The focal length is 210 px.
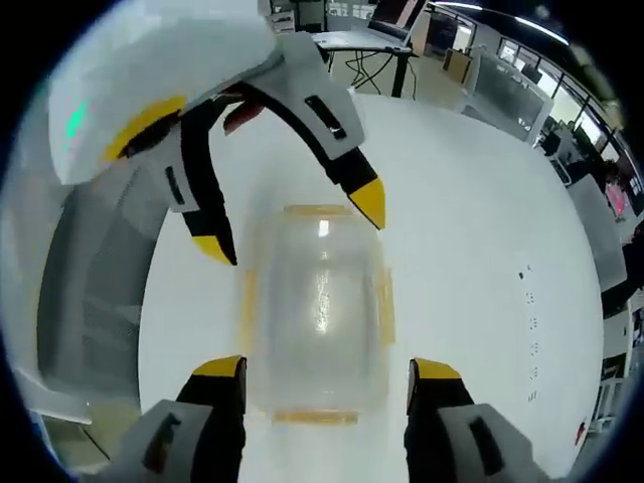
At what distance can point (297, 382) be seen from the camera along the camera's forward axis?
195 mm

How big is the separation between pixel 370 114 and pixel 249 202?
334 mm

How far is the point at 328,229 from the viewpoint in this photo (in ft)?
0.871

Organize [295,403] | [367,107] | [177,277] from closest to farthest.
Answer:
[295,403]
[177,277]
[367,107]

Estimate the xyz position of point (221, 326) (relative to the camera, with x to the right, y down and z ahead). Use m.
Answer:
(-0.119, 0.081, 0.218)

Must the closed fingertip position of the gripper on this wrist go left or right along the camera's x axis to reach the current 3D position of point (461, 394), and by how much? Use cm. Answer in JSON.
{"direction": "right", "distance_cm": 4.4}

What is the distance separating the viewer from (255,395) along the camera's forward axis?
0.616 ft

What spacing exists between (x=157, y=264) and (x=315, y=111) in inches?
12.36

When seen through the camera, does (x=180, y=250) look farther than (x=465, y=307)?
Yes

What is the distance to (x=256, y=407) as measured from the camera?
18.2 cm

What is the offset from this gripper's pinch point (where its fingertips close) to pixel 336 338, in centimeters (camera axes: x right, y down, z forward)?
(0.3, 3.2, 8.7)

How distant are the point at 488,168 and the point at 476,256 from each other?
0.251 m

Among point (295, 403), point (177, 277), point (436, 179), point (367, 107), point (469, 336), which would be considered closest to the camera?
point (295, 403)

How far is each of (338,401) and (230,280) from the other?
0.188 m

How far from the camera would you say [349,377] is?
197 mm

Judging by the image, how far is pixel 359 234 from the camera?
0.262 meters

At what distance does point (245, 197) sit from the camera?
0.951ft

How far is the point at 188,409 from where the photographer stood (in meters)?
0.049

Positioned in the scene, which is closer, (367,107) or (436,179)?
(436,179)

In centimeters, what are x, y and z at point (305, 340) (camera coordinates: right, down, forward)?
(-1.9, 8.9, 21.4)

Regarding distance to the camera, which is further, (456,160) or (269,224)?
(456,160)

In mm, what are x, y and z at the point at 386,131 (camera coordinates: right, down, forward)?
(126, -252, 355)

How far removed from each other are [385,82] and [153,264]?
155.3 cm

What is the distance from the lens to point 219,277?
0.242 m

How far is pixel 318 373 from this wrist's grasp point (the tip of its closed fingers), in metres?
0.100

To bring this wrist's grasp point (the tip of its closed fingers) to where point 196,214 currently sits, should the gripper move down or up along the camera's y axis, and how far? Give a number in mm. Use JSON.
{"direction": "up", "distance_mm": 84}

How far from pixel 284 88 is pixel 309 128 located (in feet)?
0.072
